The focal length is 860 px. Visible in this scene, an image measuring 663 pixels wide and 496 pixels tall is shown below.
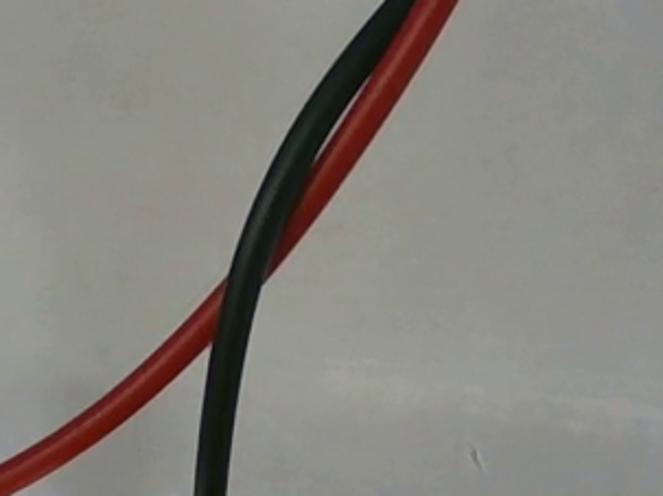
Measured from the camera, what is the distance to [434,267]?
16.7cm

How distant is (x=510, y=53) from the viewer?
152mm

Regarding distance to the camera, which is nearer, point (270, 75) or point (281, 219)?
point (281, 219)

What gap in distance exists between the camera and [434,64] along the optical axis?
6.24 inches

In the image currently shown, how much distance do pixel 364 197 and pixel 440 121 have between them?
21mm

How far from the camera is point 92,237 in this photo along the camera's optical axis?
20.5 cm

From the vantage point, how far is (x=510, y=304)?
0.162m

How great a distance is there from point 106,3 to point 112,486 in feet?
0.407

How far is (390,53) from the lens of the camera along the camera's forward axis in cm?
7.4

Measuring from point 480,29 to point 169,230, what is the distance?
0.080m

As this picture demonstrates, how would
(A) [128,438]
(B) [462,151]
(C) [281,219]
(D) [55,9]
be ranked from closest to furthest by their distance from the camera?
(C) [281,219] → (B) [462,151] → (D) [55,9] → (A) [128,438]

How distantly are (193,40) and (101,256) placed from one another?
0.193 ft

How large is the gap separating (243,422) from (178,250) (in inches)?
1.68

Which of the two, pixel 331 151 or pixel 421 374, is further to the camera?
pixel 421 374

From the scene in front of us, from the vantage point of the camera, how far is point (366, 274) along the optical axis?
174mm

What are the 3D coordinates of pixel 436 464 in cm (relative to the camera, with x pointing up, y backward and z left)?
(-4.4, -17.6, -2.1)

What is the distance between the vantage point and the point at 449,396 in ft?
0.564

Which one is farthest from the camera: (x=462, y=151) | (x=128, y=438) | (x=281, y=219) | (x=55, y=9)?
(x=128, y=438)

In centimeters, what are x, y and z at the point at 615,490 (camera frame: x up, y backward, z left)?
(-4.4, -16.1, -5.1)

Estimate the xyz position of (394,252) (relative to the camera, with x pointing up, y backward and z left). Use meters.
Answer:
(-0.001, -0.170, -0.012)

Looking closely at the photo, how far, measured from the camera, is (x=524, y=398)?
16.5cm
